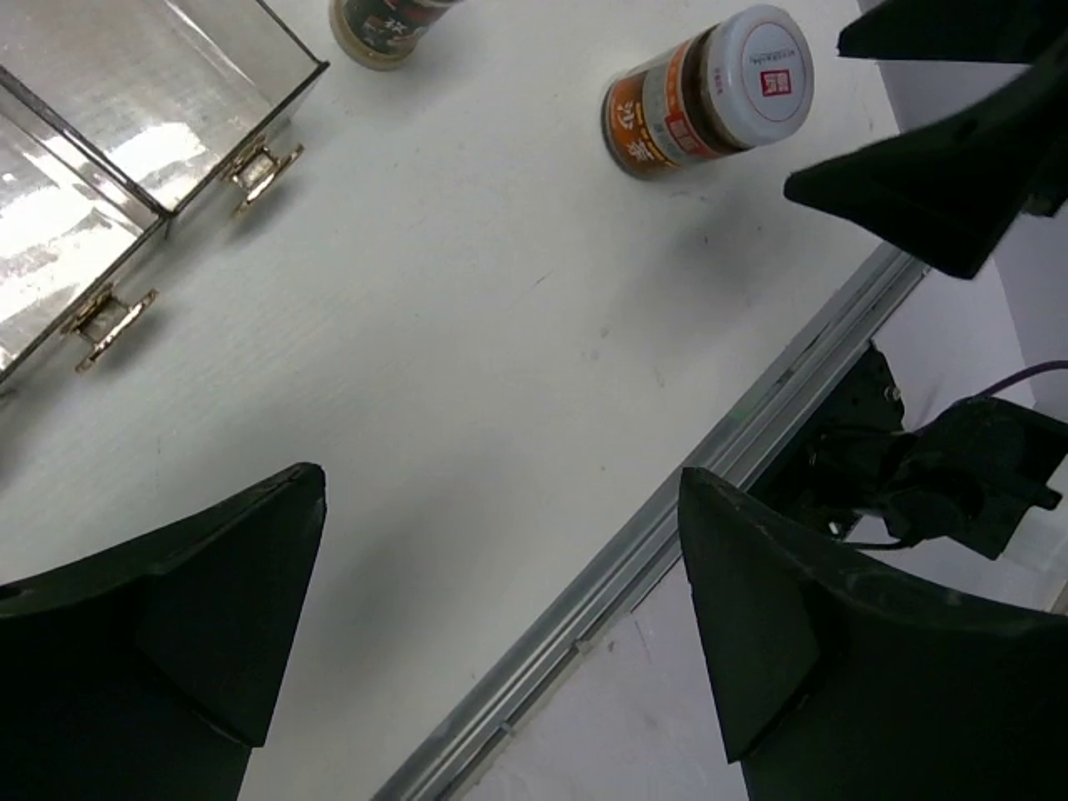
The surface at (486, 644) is 0.0 inches above the table.
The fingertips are 7.3 inches off the table.
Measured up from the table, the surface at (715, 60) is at 3.5 inches.
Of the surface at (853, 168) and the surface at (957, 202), the surface at (853, 168) is lower.
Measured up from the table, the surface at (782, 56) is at 3.8 inches.
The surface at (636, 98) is 1.3 inches above the table.
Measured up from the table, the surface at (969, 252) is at 7.3 inches.
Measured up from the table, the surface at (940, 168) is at 7.4 inches.
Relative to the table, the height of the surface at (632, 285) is 0.0 inches.
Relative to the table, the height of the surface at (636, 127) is 1.2 inches.
